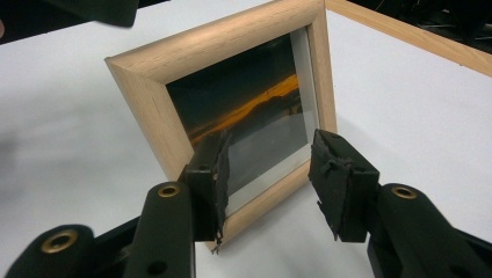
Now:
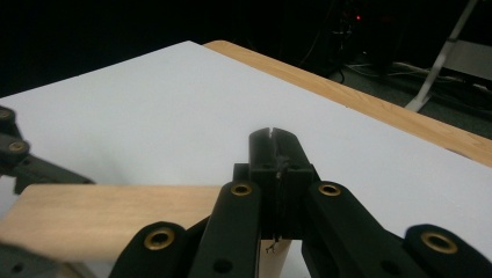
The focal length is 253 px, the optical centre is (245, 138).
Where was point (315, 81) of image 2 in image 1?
[409, 33]
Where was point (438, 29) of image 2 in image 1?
out of view
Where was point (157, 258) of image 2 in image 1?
on the gripper
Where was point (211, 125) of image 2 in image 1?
hidden
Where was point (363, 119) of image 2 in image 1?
[488, 83]
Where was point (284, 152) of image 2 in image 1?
on the gripper
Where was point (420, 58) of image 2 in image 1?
out of view
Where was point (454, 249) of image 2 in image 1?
on the gripper
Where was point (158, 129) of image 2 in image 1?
hidden
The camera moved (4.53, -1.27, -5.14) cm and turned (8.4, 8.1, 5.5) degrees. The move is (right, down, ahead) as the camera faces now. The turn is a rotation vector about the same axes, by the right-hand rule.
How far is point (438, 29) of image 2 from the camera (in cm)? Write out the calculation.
Same point in image 1: out of view, so can't triangulate
Estimated depth: about 163.0 cm
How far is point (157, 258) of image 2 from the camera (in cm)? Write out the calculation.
Same point in image 1: it moves with the camera, so can't triangulate
Estimated depth: about 5.3 cm
